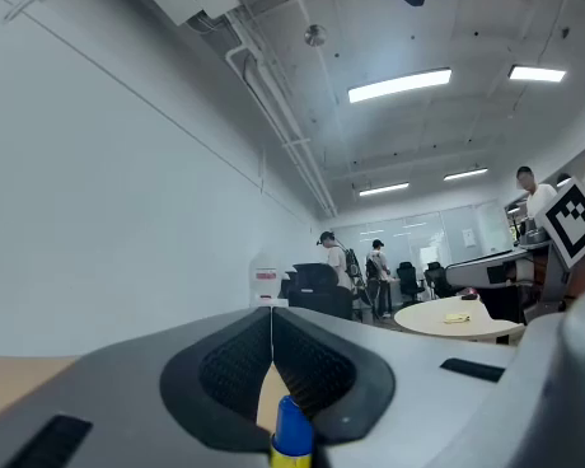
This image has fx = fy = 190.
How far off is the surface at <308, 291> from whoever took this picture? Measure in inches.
approx. 48.4 inches

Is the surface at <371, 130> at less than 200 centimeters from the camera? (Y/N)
N

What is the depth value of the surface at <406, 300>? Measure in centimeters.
approx. 463.4 centimeters

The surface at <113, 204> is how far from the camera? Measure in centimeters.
approx. 69.5 centimeters

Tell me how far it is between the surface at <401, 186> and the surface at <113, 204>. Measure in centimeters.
approx. 519.7 centimeters

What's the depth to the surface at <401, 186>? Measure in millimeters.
approx. 4343 millimeters

